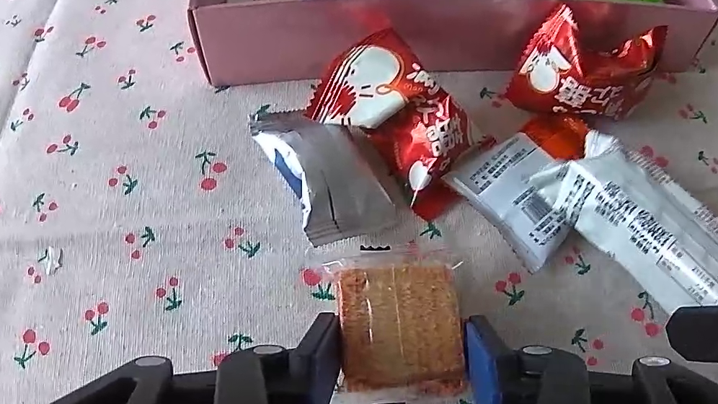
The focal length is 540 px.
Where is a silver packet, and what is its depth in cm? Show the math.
Location: (339, 179)
Edges: (297, 113), (363, 233)
Size in the image = √((363 − 297)² + (233 − 113)²) = 137 px
True size ≈ 5.1 cm
Distance = focal length × true size / size in the image = 540 × 5.1 / 137 = 20.1 cm
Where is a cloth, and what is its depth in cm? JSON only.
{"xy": [51, 205], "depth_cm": 18.8}
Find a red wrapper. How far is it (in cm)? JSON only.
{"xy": [559, 75], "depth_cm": 20.8}
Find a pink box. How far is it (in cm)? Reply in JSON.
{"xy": [280, 39], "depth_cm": 20.5}
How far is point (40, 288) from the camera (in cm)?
17.0
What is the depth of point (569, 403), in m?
0.081
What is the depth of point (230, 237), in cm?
18.8
